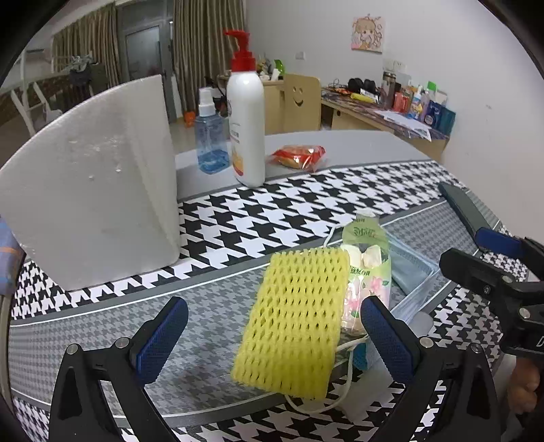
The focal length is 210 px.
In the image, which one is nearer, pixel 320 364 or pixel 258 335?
pixel 320 364

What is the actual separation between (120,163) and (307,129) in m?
1.071

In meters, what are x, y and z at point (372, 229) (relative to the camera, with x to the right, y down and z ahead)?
(0.081, -0.006, 0.159)

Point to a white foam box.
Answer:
(91, 204)

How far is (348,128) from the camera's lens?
759 millimetres

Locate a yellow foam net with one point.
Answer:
[296, 320]

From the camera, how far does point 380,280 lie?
14.0 cm

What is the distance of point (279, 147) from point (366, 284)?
11.64 inches

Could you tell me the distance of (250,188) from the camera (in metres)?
0.264

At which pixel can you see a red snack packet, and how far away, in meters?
(299, 154), 0.287 meters

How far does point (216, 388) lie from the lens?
0.112 metres

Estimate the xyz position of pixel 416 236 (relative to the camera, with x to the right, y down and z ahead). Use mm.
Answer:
(171, 0, 210)

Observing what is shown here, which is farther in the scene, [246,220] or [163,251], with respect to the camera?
[246,220]

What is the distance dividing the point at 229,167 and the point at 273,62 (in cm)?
260.9

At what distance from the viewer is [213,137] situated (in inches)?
10.07

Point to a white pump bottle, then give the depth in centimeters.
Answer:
(246, 130), 20.6 centimeters

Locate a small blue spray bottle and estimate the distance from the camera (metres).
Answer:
[210,139], 0.257 metres

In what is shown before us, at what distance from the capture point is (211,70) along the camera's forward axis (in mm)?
2431

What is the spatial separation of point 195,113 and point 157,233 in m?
3.472

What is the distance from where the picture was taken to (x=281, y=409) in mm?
104

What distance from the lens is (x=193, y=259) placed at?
187 millimetres

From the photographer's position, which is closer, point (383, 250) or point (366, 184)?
point (383, 250)
